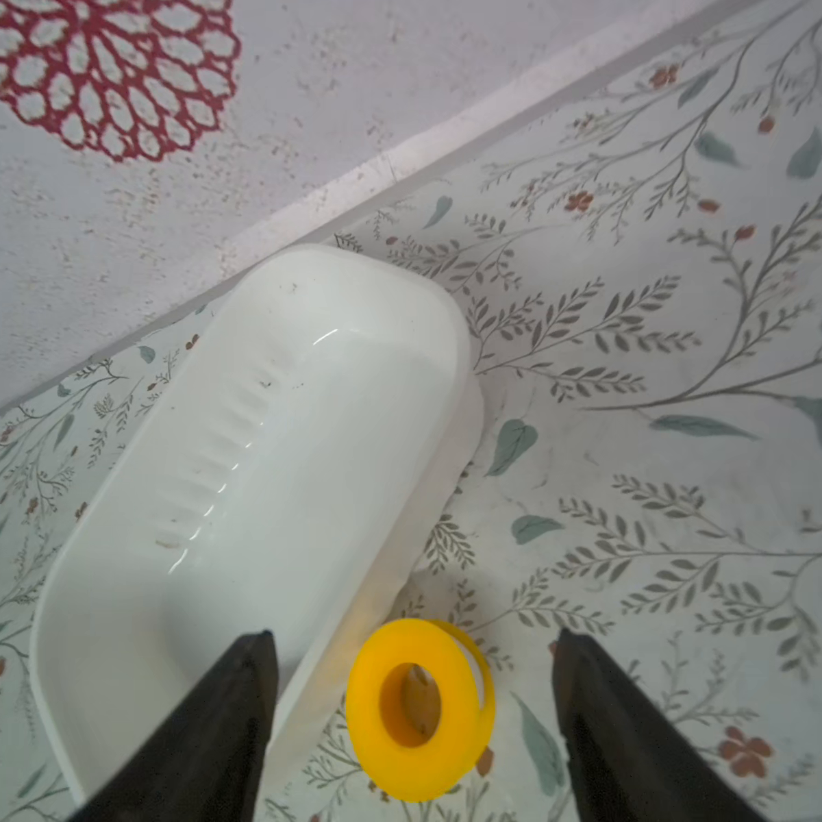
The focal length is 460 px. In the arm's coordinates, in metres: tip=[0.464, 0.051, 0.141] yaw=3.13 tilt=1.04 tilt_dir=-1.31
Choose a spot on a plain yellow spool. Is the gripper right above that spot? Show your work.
Plain yellow spool: pixel (416, 768)
Spot straight below the gripper: (537, 676)
Gap right in the picture ≈ -0.046 m
Gap up in the picture ≈ -0.030 m
Picture right, in the arm's axes = (cos(yaw), sin(yaw)) = (cos(3.13), sin(3.13)) = (-1.000, 0.012)
Picture up, in the arm's axes = (-sin(yaw), cos(yaw)) = (-0.012, -1.000)
Move = gap right × picture right + gap up × picture up = -0.046 × (-1.000, 0.012) + (-0.030) × (-0.012, -1.000) = (0.046, 0.029) m
Target = tip + move = (0.464, 0.051) + (0.046, 0.029) = (0.510, 0.080) m
Length of the move = √(0.046² + 0.029²) = 0.054 m
Lined up (within 0.02 m)? 0.054 ≥ 0.02, so no
